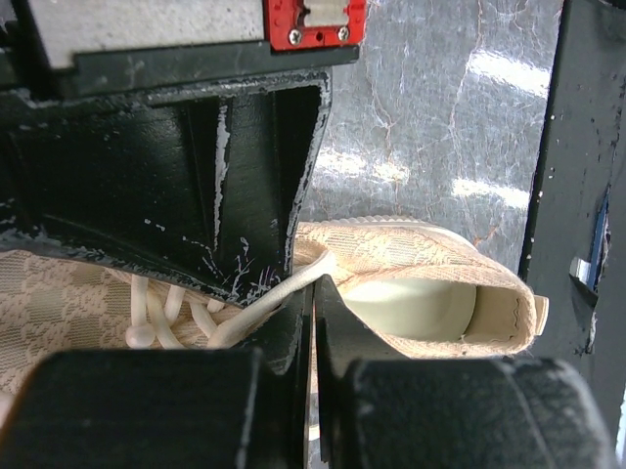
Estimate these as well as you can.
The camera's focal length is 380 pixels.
Which is farther from the spot the photo was taken from, point (259, 263) or point (330, 149)? Point (330, 149) is further.
What is the depth value of point (109, 175)? 7 centimeters from the camera.
Please identify which of point (131, 280) and point (390, 352) is nearest the camera. Point (390, 352) is in front.
How much distance lies between point (109, 175) and point (24, 308), point to point? approx 10 centimeters
What is the depth value of point (559, 91)? Somewhere near 26 centimeters.
Along the viewing direction, how far away is point (24, 308)? Roughly 13 centimeters.
